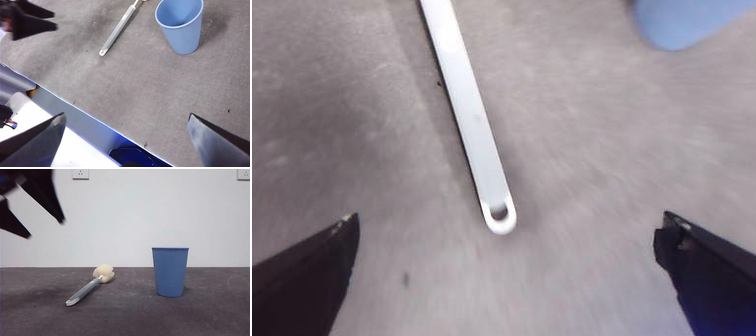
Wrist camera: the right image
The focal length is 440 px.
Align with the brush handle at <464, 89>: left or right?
Left.
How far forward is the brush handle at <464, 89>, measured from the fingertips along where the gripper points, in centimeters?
15.6cm.
